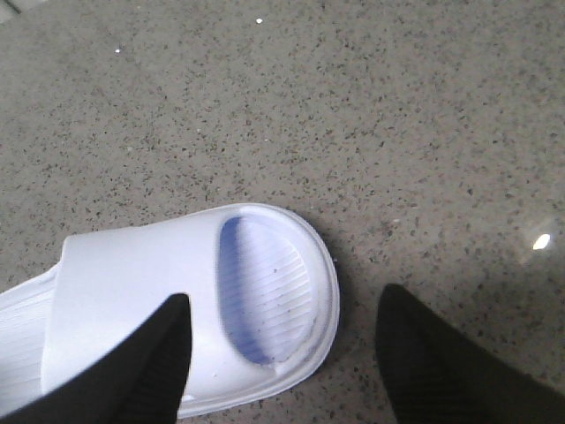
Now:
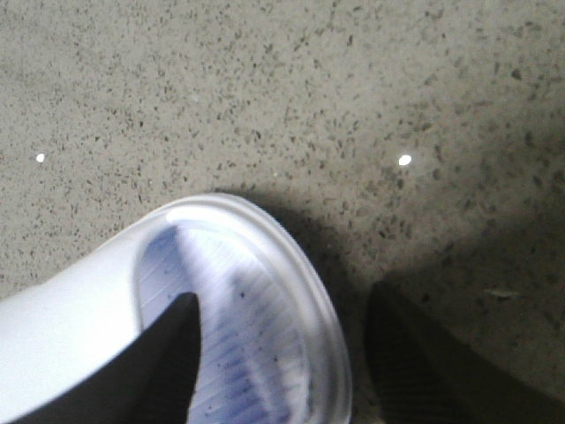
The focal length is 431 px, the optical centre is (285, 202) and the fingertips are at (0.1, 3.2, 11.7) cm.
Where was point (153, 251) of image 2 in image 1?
[226, 227]
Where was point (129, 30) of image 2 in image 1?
[232, 88]
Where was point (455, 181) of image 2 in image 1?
[422, 239]
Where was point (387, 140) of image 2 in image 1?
[388, 206]
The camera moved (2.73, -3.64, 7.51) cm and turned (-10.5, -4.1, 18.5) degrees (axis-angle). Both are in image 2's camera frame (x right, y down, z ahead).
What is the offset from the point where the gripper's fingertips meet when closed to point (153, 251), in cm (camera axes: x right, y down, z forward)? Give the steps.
In image 1: (226, 227)
Lens distortion: small
With the camera's turn undone = (226, 227) rotated by (10.5, 4.1, -18.5) degrees = (255, 162)
Disparity in x = 255 - 153 = 102 px
Pixels from centre = 255 - 285 = -30 px
Depth = (focal length × move right - pixels from centre × move ahead) / disparity = (431 × 2.73 - (-30) × 7.51) / 102 = (1176.63 - (-225.3)) / 102 = 1401.93 / 102 = 13.7 cm
Right of the camera = (x - centre x) × depth / focal length = (153 - 285) × 13.7 / 431 = -4.2 cm
Down from the camera = (y - centre y) × depth / focal length = (251 - 202) × 13.7 / 431 = 1.6 cm
Offset = (right, down, depth) - fingertips = (-4.2, 1.6, 13.7) - (0.1, 3.2, 11.7) = (-4.3, -1.6, 2.0) cm
If I closed now, would that point be between the fingertips? no
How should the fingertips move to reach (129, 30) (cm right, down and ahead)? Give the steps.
In image 1: (232, 88)
Lens distortion: small
With the camera's turn undone = (232, 88) rotated by (10.5, 4.1, -18.5) degrees = (212, 21)
Disparity in x = 212 - 129 = 83 px
Pixels from centre = 212 - 285 = -73 px
Depth = (focal length × move right - pixels from centre × move ahead) / disparity = (431 × 2.73 - (-73) × 7.51) / 83 = (1176.63 - (-548.23)) / 83 = 1724.86 / 83 = 20.8 cm
Right of the camera = (x - centre x) × depth / focal length = (129 - 285) × 20.8 / 431 = -7.5 cm
Down from the camera = (y - centre y) × depth / focal length = (30 - 202) × 20.8 / 431 = -8.3 cm
Offset = (right, down, depth) - fingertips = (-7.5, -8.3, 20.8) - (0.1, 3.2, 11.7) = (-7.6, -11.5, 9.1) cm
If I closed now, would that point be between the fingertips? no
